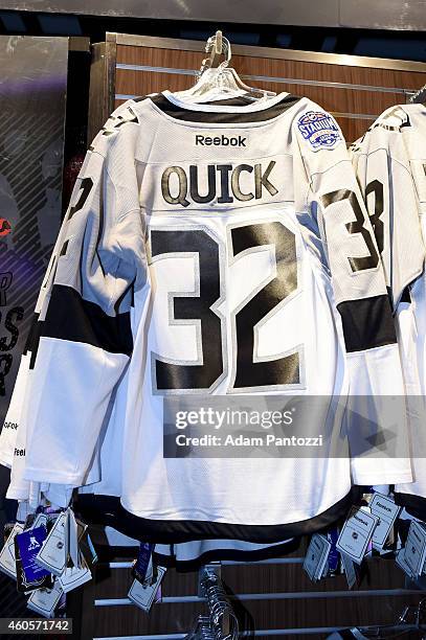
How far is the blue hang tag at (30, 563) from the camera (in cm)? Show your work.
Opposite edges: (30, 528), (35, 589)
Real size ≈ 12.7 cm
Apparent size = √((35 - 30)² + (589 - 528)²) = 61 px
Focal length ≈ 590 px
Depth = focal length × real size / apparent size = 590 × 12.7 / 61 = 122.8 cm
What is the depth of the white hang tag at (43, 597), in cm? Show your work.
Opposite edges: (56, 580), (37, 614)
Real size ≈ 8.5 cm
Apparent size = √((56 - 37)² + (614 - 580)²) = 39 px
Depth = focal length × real size / apparent size = 590 × 8.5 / 39 = 128.6 cm
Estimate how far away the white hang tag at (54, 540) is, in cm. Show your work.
Opposite edges: (67, 512), (39, 565)
Real size ≈ 12.1 cm
Apparent size = √((67 - 39)² + (565 - 512)²) = 60 px
Depth = focal length × real size / apparent size = 590 × 12.1 / 60 = 119.0 cm
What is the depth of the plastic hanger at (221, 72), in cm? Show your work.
Opposite edges: (175, 93), (274, 93)
Real size ≈ 24.3 cm
Apparent size = 274 - 175 = 99 px
Depth = focal length × real size / apparent size = 590 × 24.3 / 99 = 144.8 cm
